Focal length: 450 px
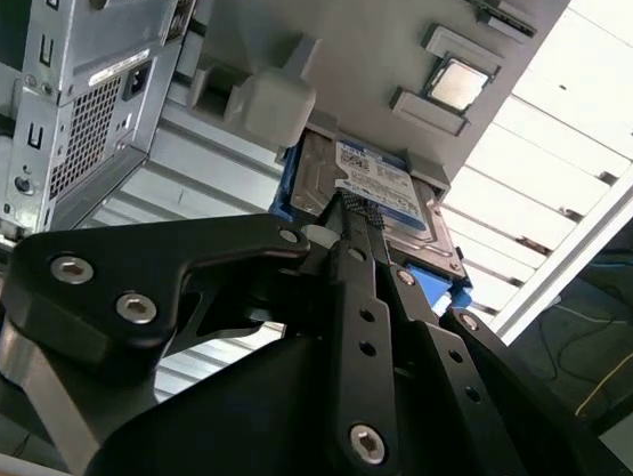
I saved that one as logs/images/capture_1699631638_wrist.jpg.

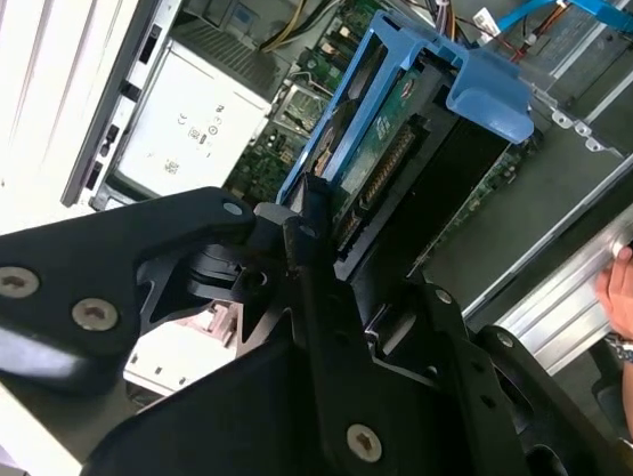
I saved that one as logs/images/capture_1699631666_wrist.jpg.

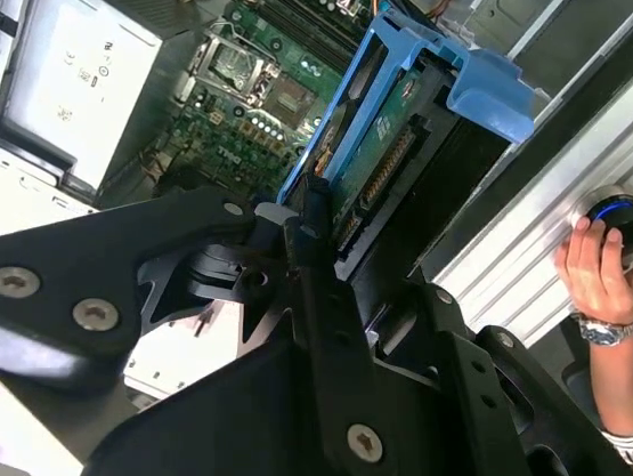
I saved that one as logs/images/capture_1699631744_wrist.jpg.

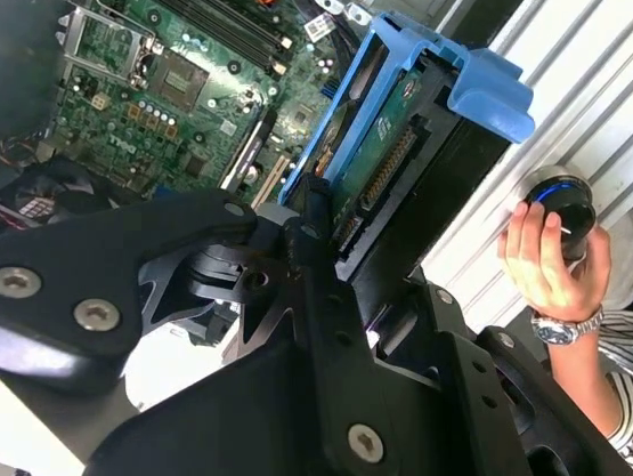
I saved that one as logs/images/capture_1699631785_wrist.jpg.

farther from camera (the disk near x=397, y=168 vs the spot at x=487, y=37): the spot at x=487, y=37
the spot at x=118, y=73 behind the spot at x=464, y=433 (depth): 32.9 cm
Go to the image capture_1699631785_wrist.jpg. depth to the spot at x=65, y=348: 6.1 cm
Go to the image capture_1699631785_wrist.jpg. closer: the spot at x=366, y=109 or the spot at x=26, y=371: the spot at x=26, y=371
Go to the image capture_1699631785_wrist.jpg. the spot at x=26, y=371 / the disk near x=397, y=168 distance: 8.7 cm
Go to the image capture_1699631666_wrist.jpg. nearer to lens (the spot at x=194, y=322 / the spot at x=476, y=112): the spot at x=476, y=112
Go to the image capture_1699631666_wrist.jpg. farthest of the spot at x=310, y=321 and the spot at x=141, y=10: the spot at x=141, y=10
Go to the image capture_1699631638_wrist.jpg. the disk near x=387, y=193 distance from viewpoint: 28.5 cm
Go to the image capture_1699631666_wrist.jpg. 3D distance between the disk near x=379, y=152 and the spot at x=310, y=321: 5.8 cm
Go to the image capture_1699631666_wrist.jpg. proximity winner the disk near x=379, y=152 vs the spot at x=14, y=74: the disk near x=379, y=152
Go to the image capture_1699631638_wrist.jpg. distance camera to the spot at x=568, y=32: 31.6 cm
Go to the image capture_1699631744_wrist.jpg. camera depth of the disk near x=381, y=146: 12.3 cm
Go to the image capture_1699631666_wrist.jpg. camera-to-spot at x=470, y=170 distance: 11.2 cm
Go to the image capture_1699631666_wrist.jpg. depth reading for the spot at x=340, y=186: 14.4 cm
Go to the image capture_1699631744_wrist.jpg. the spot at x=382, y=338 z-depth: 13.5 cm
